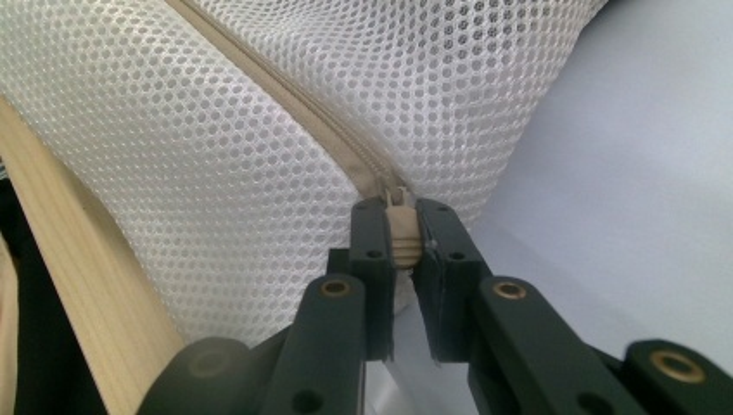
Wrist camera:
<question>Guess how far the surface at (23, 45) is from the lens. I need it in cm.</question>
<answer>14.7 centimeters</answer>
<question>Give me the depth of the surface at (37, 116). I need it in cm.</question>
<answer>15.3 centimeters</answer>
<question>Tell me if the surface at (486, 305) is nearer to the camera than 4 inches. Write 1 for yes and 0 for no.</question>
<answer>1</answer>
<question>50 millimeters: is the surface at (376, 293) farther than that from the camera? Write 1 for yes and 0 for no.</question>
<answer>1</answer>
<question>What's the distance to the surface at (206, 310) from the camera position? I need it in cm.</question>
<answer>12.3 centimeters</answer>
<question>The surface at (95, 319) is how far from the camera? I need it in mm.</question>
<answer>147 millimeters</answer>
